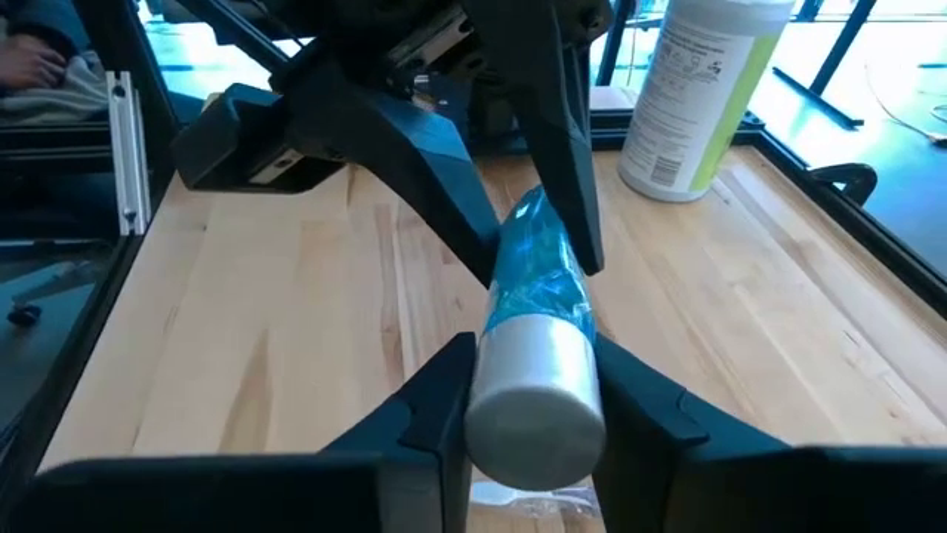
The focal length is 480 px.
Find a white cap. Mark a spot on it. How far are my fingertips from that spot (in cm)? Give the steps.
Where the fingertips would meet: at (529, 346), depth ≈ 10.9 cm
White cap: at (534, 422), depth ≈ 7.2 cm
Ahead = object depth − fingertip depth = 7.2 − 10.9 = -3.7 cm
Right of the fingertips ≈ -0.3 cm
Down from the fingertips ≈ 0.5 cm
Total distance = √(ahead² + right² + down²) = √((-3.7)² + (-0.3)² + 0.5²) = 3.7 cm
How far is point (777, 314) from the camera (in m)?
0.43
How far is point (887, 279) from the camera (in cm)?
47.5
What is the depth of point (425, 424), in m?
0.06
